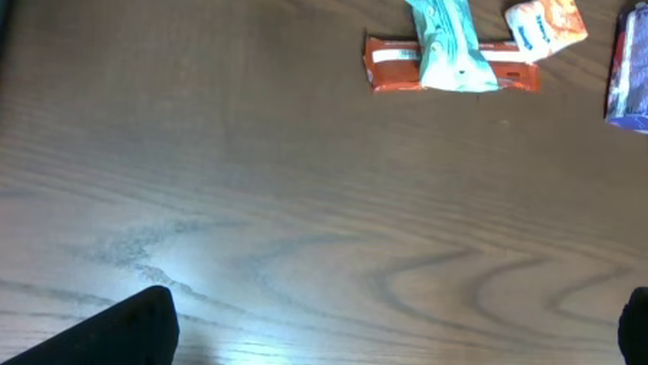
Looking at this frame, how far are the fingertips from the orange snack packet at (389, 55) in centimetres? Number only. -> 32.6
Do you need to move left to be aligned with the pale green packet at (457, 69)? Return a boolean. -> False
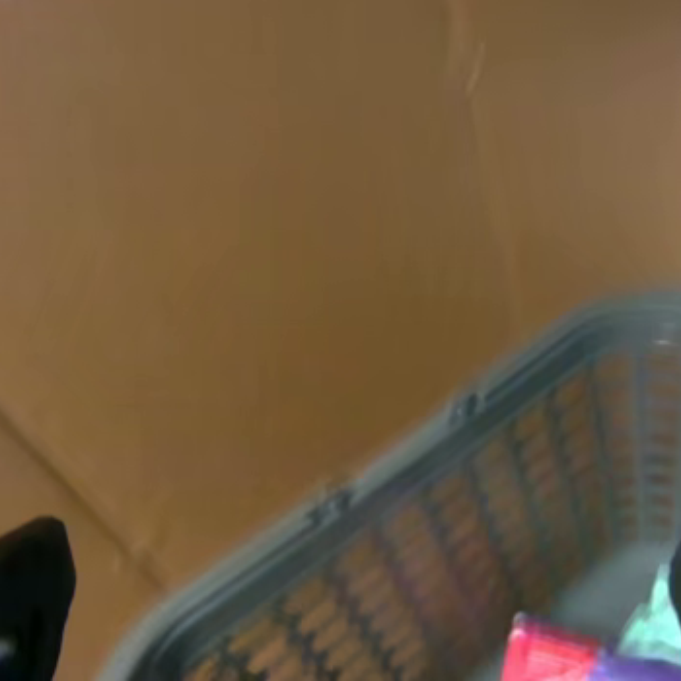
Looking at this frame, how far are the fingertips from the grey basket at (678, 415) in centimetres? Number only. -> 40.0
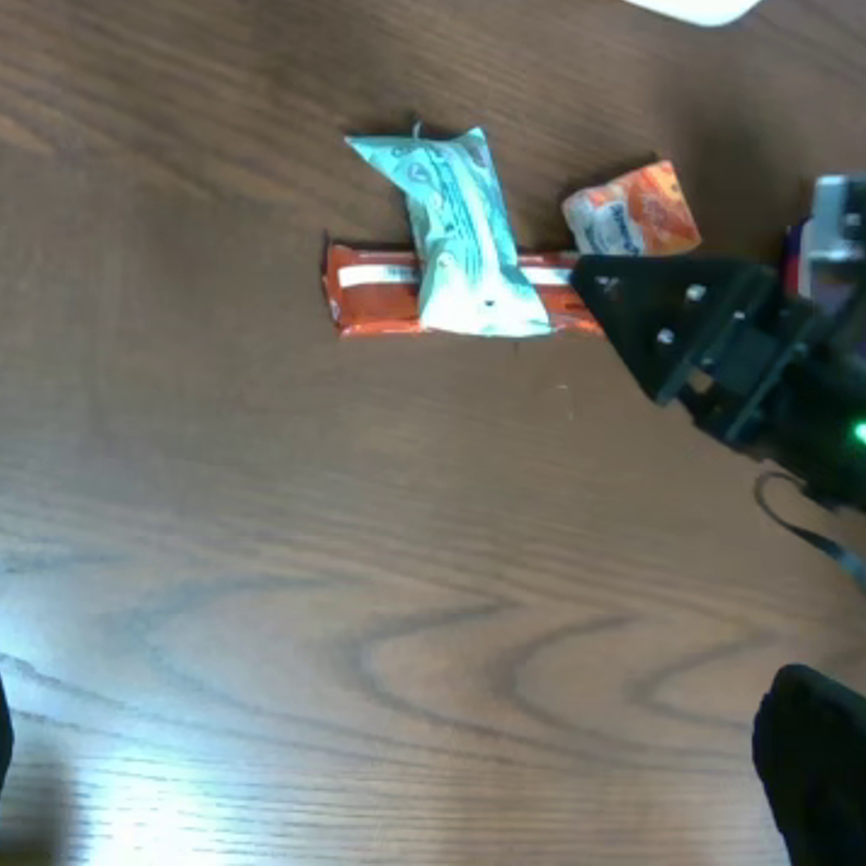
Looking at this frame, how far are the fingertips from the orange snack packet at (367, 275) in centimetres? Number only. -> 32.6
